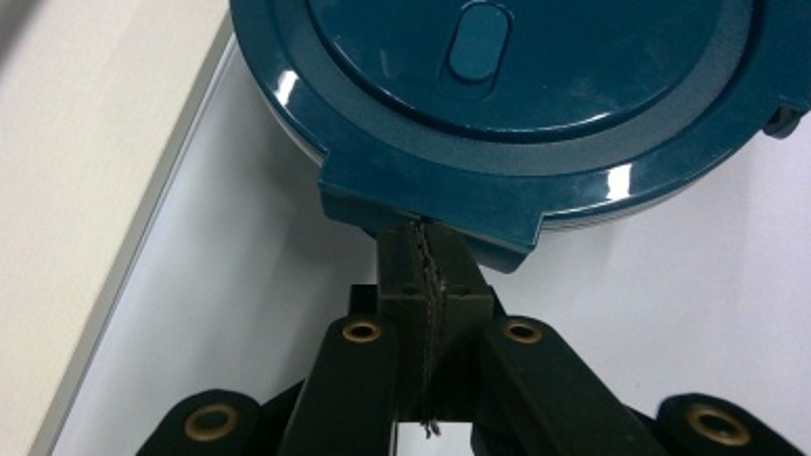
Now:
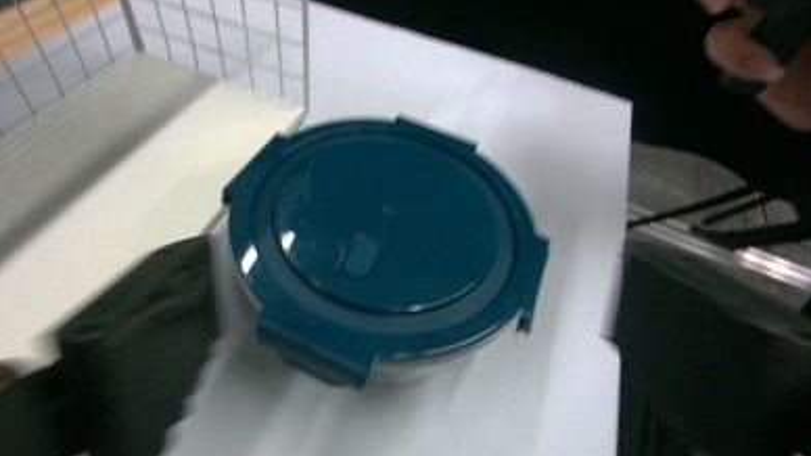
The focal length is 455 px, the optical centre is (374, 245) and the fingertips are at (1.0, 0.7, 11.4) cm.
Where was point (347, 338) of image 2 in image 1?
[479, 193]
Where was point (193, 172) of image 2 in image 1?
out of view
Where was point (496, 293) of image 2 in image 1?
[732, 73]
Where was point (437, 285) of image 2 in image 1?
[622, 74]
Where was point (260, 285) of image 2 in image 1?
[312, 122]
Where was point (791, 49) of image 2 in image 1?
out of view
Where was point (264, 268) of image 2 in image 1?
[312, 92]
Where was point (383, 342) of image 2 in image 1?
[542, 191]
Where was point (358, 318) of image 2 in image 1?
[489, 156]
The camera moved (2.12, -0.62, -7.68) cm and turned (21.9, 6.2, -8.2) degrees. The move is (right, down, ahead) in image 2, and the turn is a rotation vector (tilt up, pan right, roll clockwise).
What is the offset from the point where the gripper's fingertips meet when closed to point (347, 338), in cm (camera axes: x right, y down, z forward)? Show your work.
Same point in image 1: (479, 193)
Lens distortion: small
Without the rotation = (479, 193) rotated by (-21.9, -6.2, 8.2) degrees = (424, 382)
Parallax in x = 424 - 347 = 77 px
Pixels from centre = 424 - 374 = 50 px
Depth = (focal length * move right - pixels from centre * move ahead) / parallax = (455 * 2.12 - 50 * (-7.68)) / 77 = (964.6 - (-384)) / 77 = 1348.6 / 77 = 17.5 cm
Right of the camera = (x - centre x) * depth / focal length = (347 - 374) * 17.5 / 455 = -1.0 cm
Down from the camera = (y - centre y) * depth / focal length = (338 - 245) * 17.5 / 455 = 3.6 cm
Offset = (right, down, depth) - fingertips = (-1.0, 3.6, 17.5) - (1.0, 0.7, 11.4) = (-2.0, 2.9, 6.1) cm
Between the fingers? no
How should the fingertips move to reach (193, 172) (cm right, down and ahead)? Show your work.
Same point in image 1: out of view, so can't triangulate
Depth by eye ≈ 29.3 cm
Right of the camera = (x - centre x) * depth / focal length = (193 - 374) * 29.3 / 455 = -11.7 cm
Down from the camera = (y - centre y) * depth / focal length = (172 - 245) * 29.3 / 455 = -4.7 cm
Offset = (right, down, depth) - fingertips = (-11.7, -4.7, 29.3) - (1.0, 0.7, 11.4) = (-12.7, -5.4, 17.9) cm
Between the fingers? no
